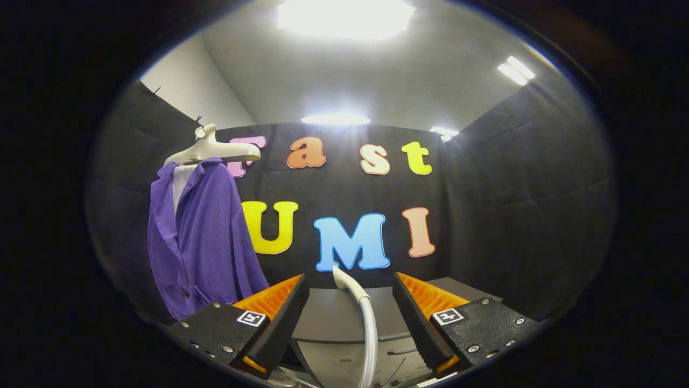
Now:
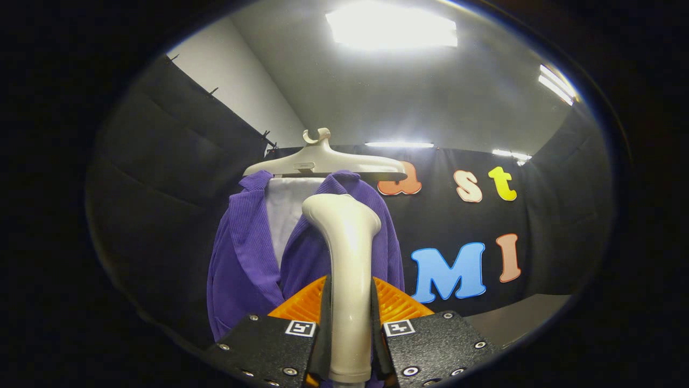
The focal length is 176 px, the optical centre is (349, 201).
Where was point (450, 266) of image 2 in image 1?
[350, 236]
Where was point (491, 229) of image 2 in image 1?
[398, 202]
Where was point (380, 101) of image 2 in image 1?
[315, 78]
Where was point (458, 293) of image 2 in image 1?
[362, 264]
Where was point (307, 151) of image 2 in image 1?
[198, 144]
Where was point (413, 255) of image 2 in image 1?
[315, 223]
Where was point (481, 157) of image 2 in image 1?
[397, 132]
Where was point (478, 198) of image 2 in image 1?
[384, 171]
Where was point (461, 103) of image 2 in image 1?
[400, 81]
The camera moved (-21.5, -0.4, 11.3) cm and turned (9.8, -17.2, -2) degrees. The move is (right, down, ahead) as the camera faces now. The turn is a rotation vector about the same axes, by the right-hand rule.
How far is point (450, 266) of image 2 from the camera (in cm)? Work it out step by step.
In image 1: (350, 236)
Lens distortion: too large to triangulate
Depth ≈ 64.6 cm
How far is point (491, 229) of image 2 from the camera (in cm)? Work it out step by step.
In image 1: (398, 202)
Lens distortion: too large to triangulate
Depth ≈ 67.5 cm
